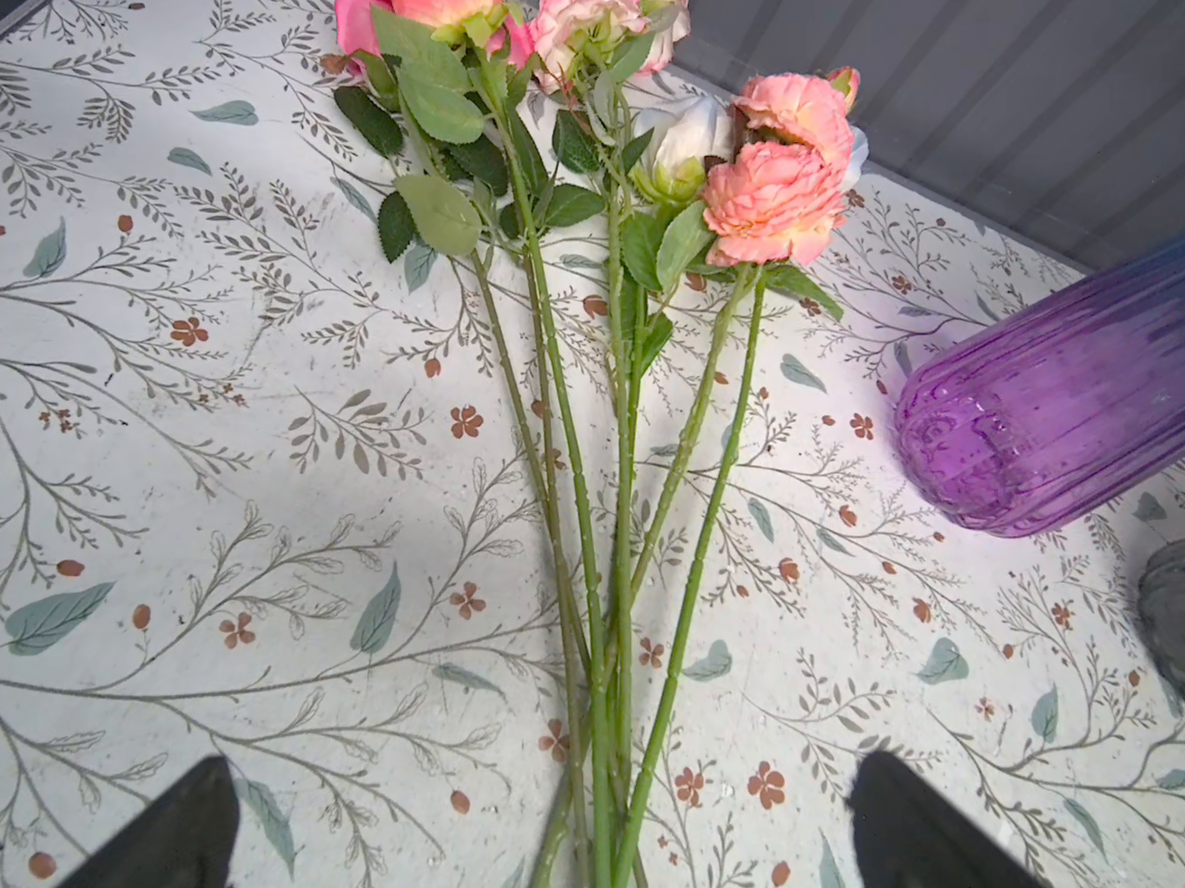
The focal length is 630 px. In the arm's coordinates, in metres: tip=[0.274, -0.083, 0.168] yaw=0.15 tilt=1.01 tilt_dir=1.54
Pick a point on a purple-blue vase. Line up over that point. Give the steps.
Purple-blue vase: at (1073, 398)
Where the gripper would land: (420, 809)
Offset right in the picture ≈ 0.269 m
Offset up in the picture ≈ 0.148 m
Picture right, in the arm's axes = (cos(yaw), sin(yaw)) = (cos(0.15), sin(0.15)) = (0.989, 0.149)
Picture up, in the arm's axes = (-sin(yaw), cos(yaw)) = (-0.149, 0.989)
Move = offset right * picture right + offset up * picture up = 0.269 * (0.989, 0.149) + 0.148 * (-0.149, 0.989) = (0.244, 0.186) m
Target = tip + move = (0.274, -0.083) + (0.244, 0.186) = (0.518, 0.103) m
Distance to move = sqrt(0.244^2 + 0.186^2) = 0.307 m
Lined up before moving (within 0.02 m)? 0.307 >= 0.02, so no
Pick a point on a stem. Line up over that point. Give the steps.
Stem: at (714, 507)
Where the gripper would land: (420, 809)
Offset right in the picture ≈ 0.123 m
Offset up in the picture ≈ 0.114 m
Picture right, in the arm's axes = (cos(yaw), sin(yaw)) = (cos(0.15), sin(0.15)) = (0.989, 0.149)
Picture up, in the arm's axes = (-sin(yaw), cos(yaw)) = (-0.149, 0.989)
Move = offset right * picture right + offset up * picture up = 0.123 * (0.989, 0.149) + 0.114 * (-0.149, 0.989) = (0.105, 0.131) m
Target = tip + move = (0.274, -0.083) + (0.105, 0.131) = (0.379, 0.048) m
Distance to move = sqrt(0.105^2 + 0.131^2) = 0.168 m
Lined up before moving (within 0.02 m)? 0.168 >= 0.02, so no
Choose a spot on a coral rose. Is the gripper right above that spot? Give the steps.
Coral rose: at (776, 197)
Where the gripper would land: (420, 809)
Offset right in the picture ≈ 0.144 m
Offset up in the picture ≈ 0.245 m
Picture right, in the arm's axes = (cos(yaw), sin(yaw)) = (cos(0.15), sin(0.15)) = (0.989, 0.149)
Picture up, in the arm's axes = (-sin(yaw), cos(yaw)) = (-0.149, 0.989)
Move = offset right * picture right + offset up * picture up = 0.144 * (0.989, 0.149) + 0.245 * (-0.149, 0.989) = (0.106, 0.264) m
Target = tip + move = (0.274, -0.083) + (0.106, 0.264) = (0.380, 0.181) m
Distance to move = sqrt(0.106^2 + 0.264^2) = 0.284 m
Lined up (within 0.02 m)? 0.284 >= 0.02, so no
